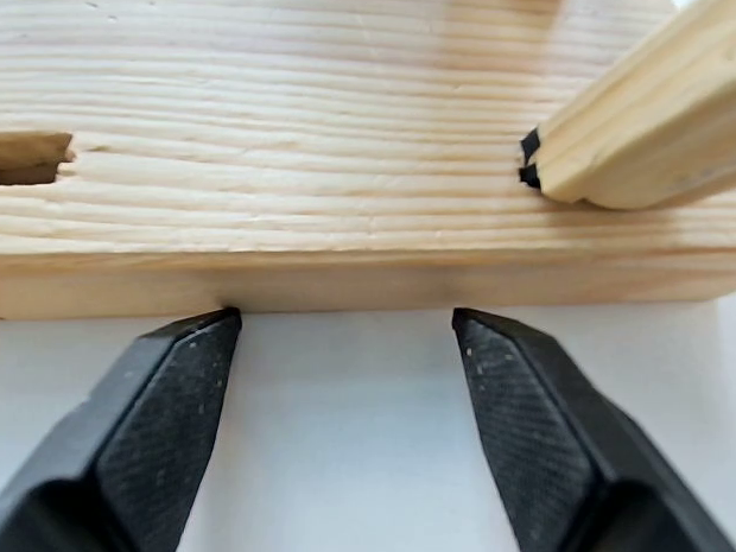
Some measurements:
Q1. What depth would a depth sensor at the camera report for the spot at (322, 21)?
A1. 10.8 cm

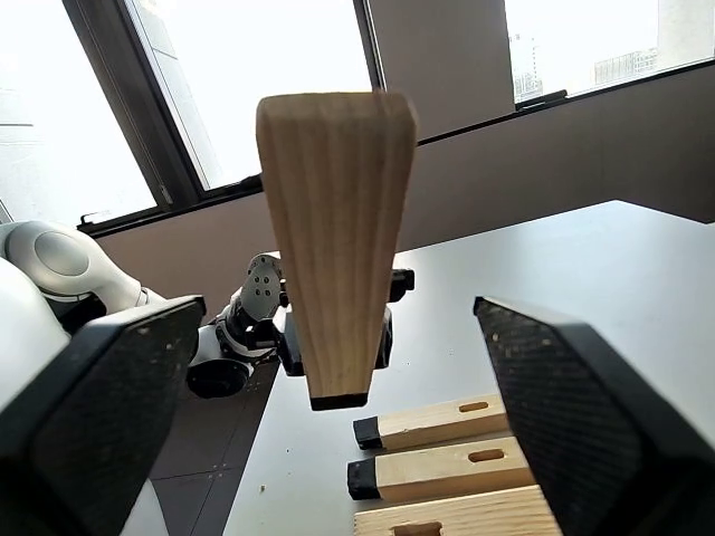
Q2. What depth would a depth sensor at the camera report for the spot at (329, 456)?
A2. 37.0 cm

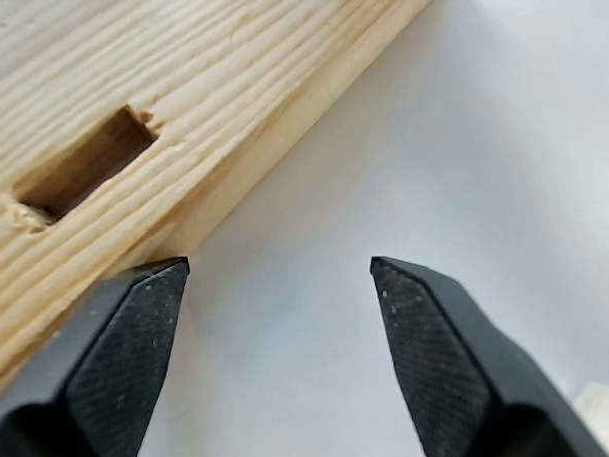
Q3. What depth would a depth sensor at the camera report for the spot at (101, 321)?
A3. 5.8 cm

